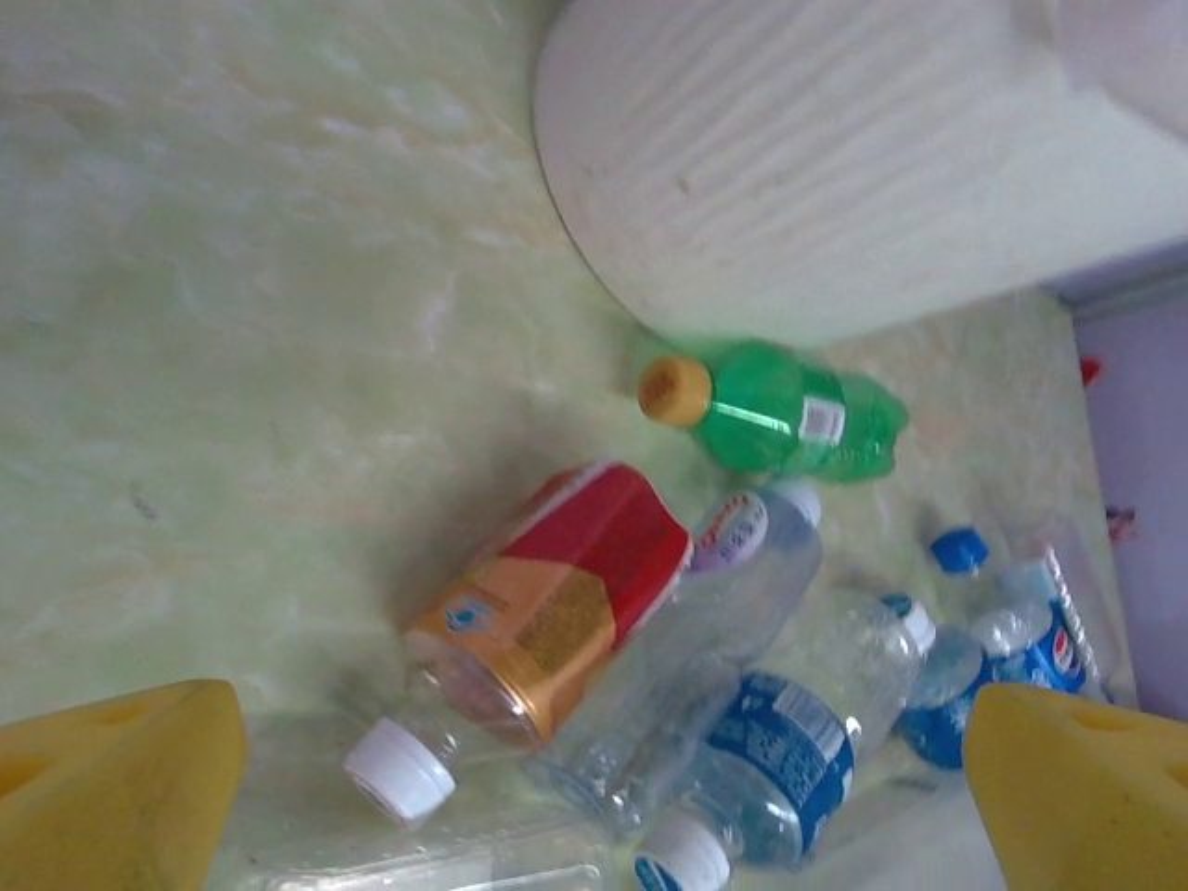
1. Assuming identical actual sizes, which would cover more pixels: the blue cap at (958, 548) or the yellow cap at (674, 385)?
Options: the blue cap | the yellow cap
the yellow cap
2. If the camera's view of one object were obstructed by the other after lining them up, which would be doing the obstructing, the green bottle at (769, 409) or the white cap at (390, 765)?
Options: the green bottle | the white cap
the white cap
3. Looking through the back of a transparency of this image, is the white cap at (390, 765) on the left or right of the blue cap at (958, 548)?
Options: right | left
right
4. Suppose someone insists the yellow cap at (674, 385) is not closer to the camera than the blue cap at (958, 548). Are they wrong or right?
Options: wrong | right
wrong
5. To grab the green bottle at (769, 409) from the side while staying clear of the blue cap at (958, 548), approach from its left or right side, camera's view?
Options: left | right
left
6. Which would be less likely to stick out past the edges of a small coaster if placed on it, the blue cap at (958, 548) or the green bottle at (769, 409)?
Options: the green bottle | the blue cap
the blue cap
